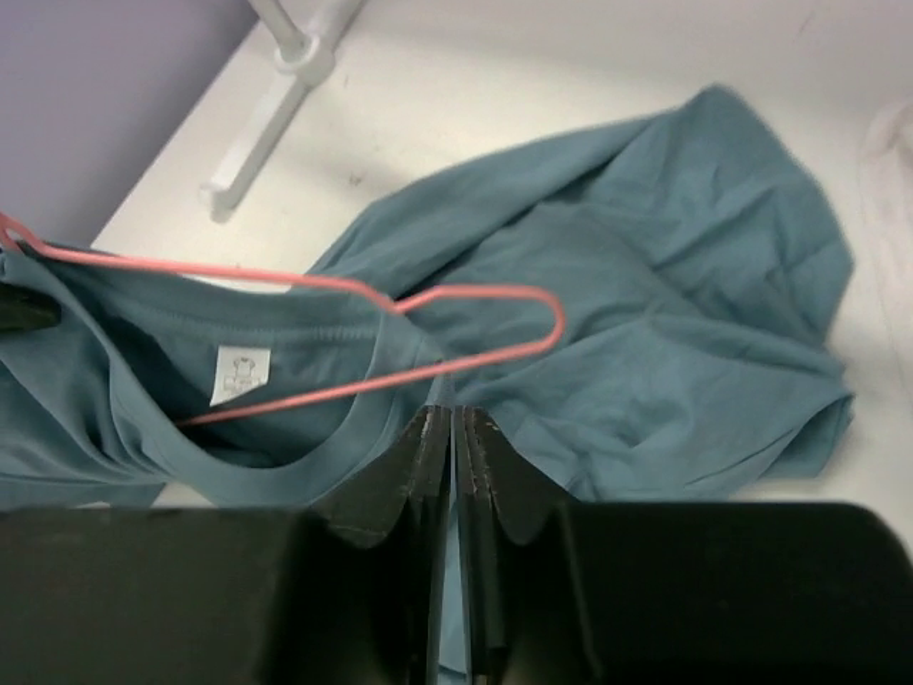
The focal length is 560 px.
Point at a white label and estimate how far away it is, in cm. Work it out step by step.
Pixel: (243, 367)
Opposite edges: (215, 376), (267, 378)
Apparent span = sqrt((267 - 215)**2 + (378 - 376)**2) = 52 px
Actual span ~ 2.4 cm
Depth = focal length * actual span / apparent span = 560 * 2.4 / 52 = 25.8 cm
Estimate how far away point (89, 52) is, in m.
0.58
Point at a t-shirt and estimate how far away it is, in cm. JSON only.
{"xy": [689, 249], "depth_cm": 35.9}
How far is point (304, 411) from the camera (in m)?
0.30
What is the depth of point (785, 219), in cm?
34.5
